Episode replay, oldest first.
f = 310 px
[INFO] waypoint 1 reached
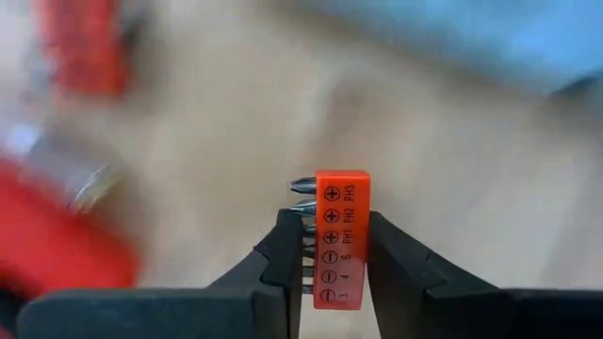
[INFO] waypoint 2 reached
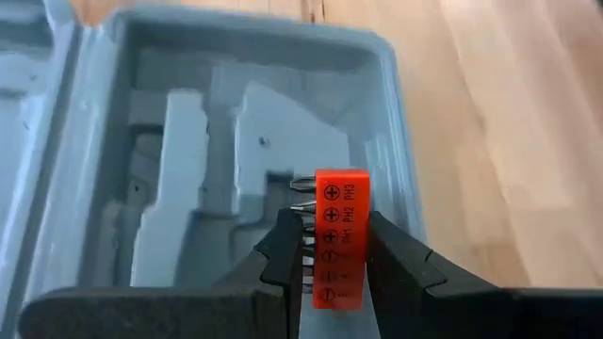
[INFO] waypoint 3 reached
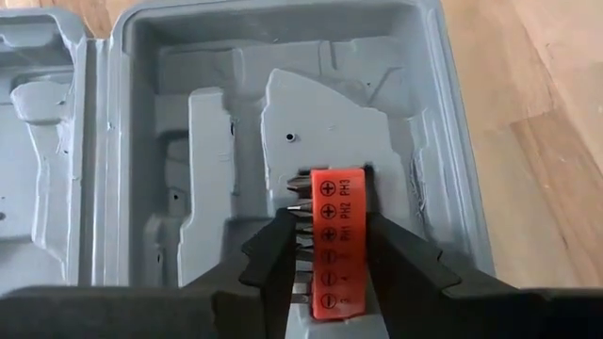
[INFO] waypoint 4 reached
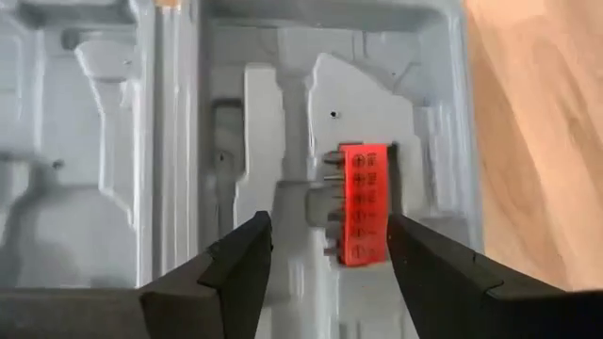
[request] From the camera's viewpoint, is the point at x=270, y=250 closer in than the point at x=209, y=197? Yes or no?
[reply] Yes.
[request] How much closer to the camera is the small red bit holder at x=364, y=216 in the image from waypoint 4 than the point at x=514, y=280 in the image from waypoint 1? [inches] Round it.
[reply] 1 in.
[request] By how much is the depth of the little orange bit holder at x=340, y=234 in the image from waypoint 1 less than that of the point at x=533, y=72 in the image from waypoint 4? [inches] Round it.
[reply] 3 in.
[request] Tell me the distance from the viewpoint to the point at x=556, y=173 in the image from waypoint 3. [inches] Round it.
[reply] 5 in.
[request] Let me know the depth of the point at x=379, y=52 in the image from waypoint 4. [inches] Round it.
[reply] 6 in.
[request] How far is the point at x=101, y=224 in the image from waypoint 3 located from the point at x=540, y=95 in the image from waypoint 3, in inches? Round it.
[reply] 7 in.
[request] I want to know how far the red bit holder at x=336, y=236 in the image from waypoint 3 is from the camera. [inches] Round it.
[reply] 4 in.
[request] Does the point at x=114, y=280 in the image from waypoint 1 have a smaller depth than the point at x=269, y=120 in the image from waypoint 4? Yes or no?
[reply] Yes.
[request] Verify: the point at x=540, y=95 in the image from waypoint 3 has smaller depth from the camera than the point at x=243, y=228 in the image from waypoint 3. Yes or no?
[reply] No.
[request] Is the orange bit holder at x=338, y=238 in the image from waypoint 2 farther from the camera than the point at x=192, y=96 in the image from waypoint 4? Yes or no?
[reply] No.
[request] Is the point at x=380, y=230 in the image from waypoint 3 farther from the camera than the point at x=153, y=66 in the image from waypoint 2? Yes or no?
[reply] No.
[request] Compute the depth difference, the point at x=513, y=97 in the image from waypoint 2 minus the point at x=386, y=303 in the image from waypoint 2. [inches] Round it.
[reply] 4 in.
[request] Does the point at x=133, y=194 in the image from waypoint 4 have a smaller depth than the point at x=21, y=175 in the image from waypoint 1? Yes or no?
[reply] No.
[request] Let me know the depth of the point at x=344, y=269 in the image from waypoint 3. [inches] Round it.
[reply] 4 in.
